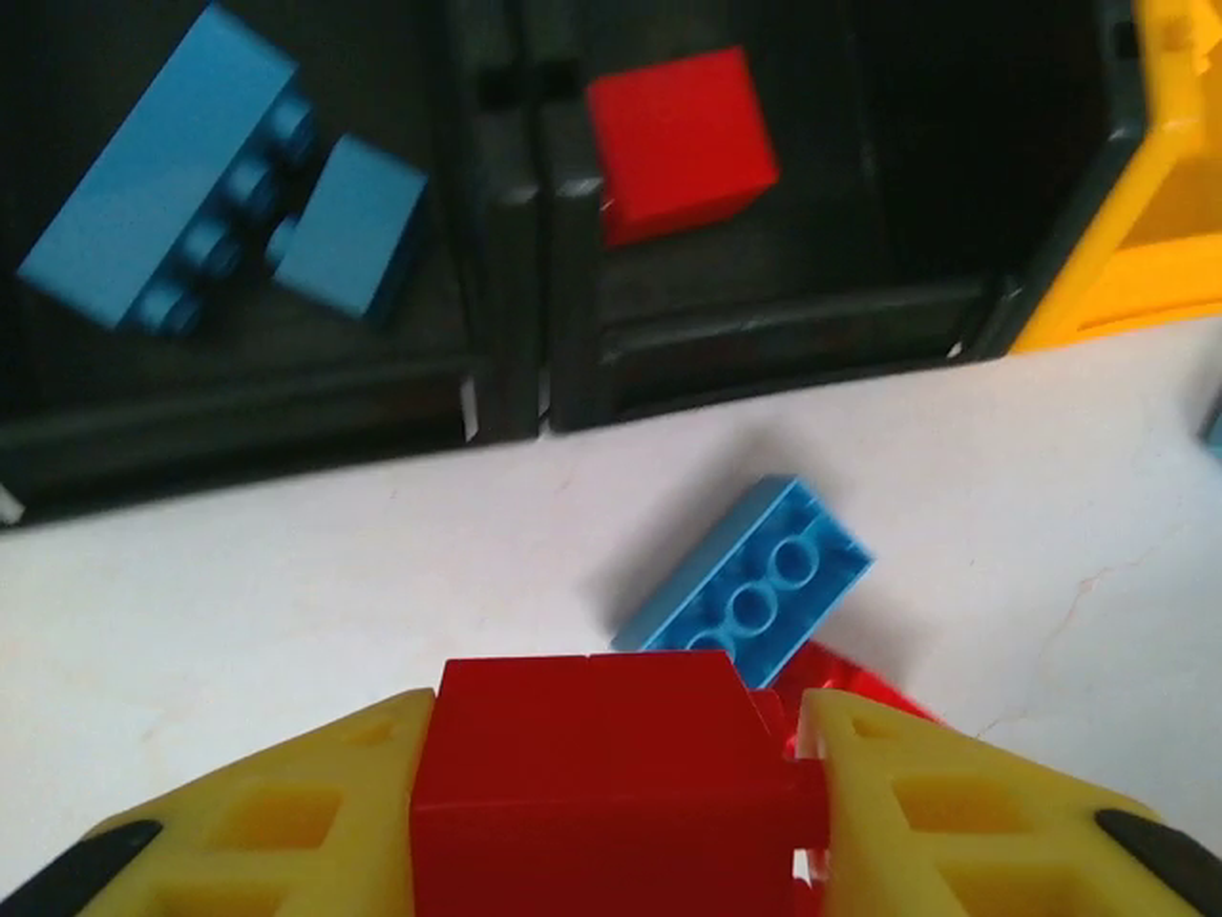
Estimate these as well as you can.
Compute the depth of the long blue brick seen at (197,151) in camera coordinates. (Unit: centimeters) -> 14.8
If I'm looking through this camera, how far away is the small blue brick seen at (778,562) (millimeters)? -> 193
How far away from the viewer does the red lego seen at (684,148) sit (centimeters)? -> 16.9
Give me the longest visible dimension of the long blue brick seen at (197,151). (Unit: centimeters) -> 6.5
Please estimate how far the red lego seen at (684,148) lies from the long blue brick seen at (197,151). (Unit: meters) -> 0.101
